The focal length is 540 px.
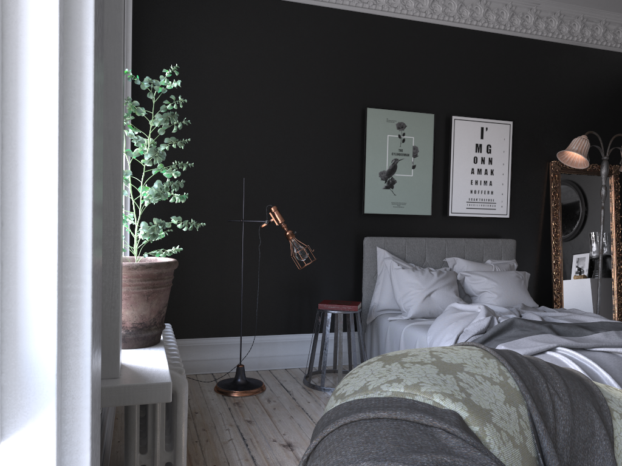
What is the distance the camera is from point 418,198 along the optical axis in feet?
18.3

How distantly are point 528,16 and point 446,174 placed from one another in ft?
6.54

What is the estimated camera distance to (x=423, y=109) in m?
5.60

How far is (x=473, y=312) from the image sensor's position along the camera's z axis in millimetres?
4214

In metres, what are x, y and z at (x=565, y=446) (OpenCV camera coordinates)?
(0.55, 0.44, 1.16)

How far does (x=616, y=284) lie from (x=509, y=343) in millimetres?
3693

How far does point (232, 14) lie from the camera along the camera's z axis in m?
4.96

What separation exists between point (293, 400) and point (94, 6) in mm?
3984

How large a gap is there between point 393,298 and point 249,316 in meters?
1.38

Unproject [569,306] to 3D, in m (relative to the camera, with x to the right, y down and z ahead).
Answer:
(2.92, 0.71, 6.08)

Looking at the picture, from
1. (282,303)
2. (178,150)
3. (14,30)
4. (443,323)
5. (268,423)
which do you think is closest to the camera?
(14,30)

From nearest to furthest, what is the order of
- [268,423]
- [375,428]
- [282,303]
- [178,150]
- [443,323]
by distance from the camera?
[375,428] → [268,423] → [443,323] → [178,150] → [282,303]

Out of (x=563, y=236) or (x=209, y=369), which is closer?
(x=209, y=369)

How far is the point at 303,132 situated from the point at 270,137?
332mm

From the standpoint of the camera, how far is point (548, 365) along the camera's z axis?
1.34 metres

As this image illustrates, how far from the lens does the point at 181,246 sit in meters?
4.91

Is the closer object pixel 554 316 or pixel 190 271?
pixel 554 316

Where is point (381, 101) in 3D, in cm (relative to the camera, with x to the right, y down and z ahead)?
(72, -145, 545)

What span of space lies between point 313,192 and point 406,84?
4.92 feet

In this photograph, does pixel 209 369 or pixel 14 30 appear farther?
pixel 209 369

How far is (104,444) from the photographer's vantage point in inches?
118

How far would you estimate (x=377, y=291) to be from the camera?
17.1 feet

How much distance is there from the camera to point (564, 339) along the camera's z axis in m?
3.42
